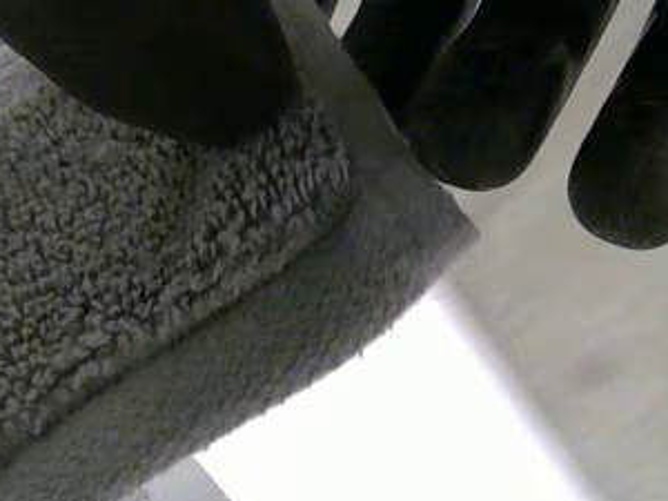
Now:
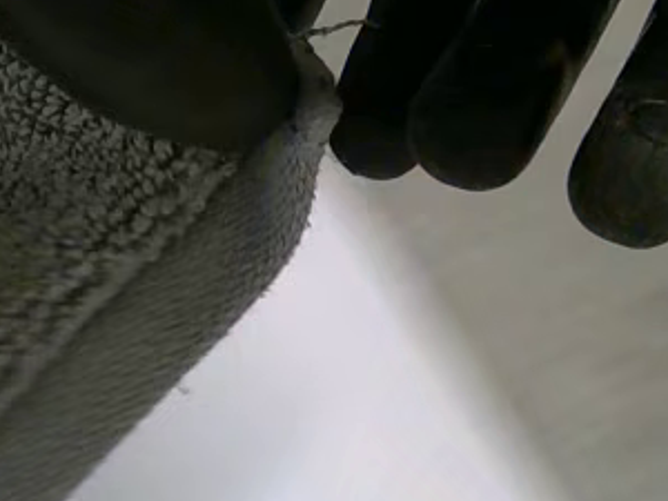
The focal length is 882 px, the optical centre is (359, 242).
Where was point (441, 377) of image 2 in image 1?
out of view
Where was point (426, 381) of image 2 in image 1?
out of view
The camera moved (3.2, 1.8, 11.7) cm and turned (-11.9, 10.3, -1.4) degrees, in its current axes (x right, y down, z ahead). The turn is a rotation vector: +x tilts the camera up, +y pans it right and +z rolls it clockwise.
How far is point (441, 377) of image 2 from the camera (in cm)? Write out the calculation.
Match in image 1: out of view, so can't triangulate
Depth ≈ 64.4 cm
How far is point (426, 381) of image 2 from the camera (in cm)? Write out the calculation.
Match in image 1: out of view, so can't triangulate
Depth ≈ 62.6 cm
